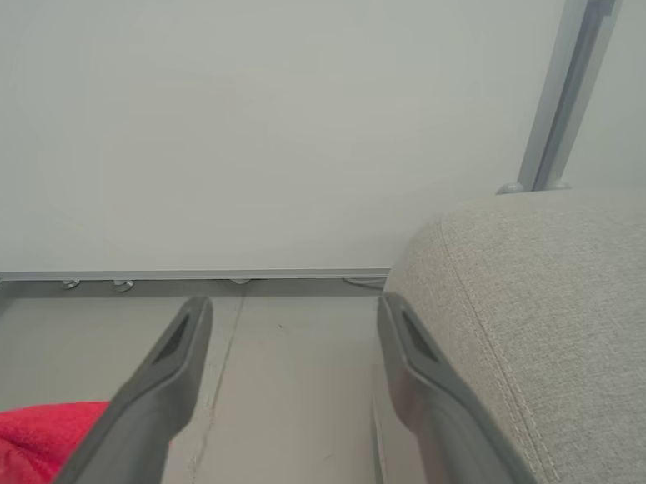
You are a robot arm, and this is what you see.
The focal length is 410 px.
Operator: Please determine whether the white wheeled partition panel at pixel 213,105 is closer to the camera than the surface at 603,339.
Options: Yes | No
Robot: No
